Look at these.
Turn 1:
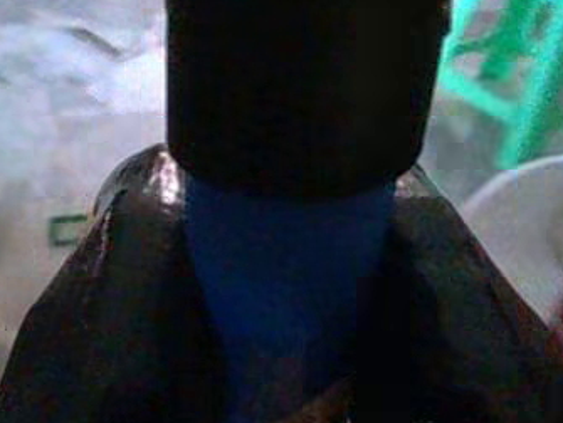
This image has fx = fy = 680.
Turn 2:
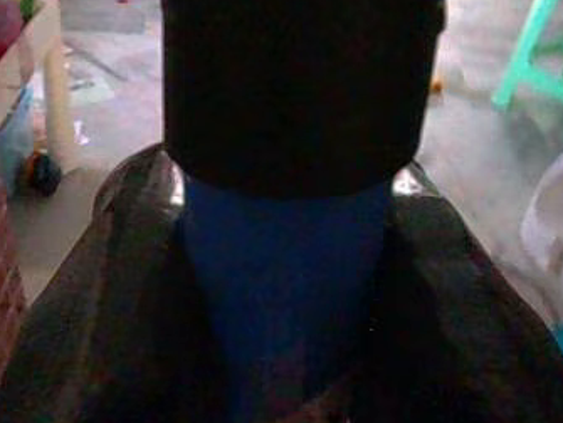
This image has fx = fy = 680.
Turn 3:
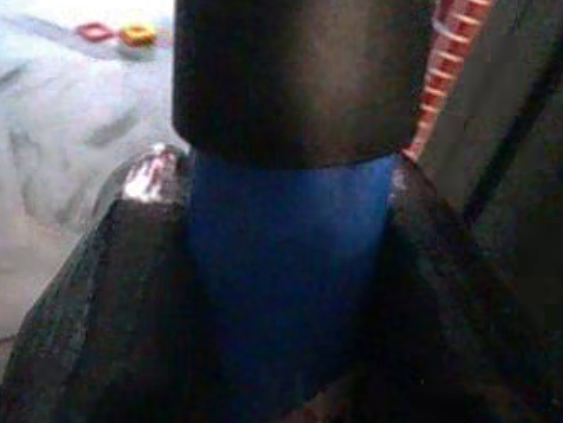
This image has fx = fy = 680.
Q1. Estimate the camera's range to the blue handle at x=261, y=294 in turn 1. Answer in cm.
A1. 6.5 centimeters

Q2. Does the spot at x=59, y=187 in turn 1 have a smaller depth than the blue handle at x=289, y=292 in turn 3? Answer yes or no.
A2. no

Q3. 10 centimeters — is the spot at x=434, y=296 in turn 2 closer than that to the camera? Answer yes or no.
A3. yes

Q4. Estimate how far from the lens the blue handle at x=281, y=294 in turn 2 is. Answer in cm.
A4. 6.7 centimeters

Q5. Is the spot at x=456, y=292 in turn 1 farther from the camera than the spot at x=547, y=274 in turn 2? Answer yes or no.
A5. no

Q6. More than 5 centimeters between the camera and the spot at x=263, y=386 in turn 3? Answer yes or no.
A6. yes

